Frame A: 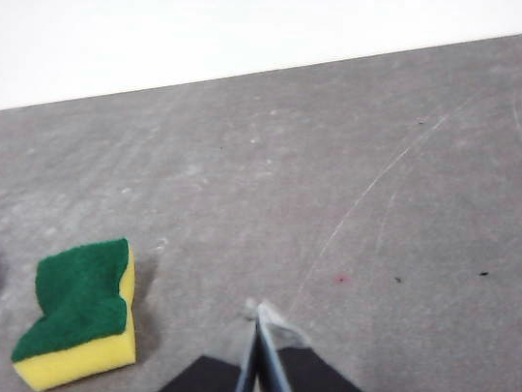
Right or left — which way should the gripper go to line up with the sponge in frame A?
left

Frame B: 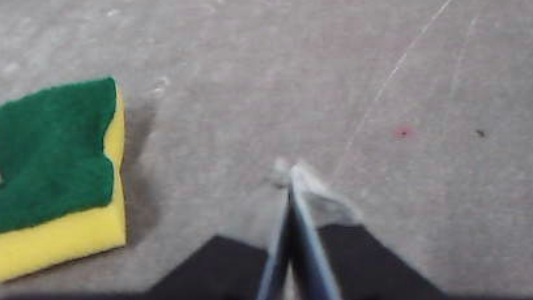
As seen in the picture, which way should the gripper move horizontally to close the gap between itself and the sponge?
left

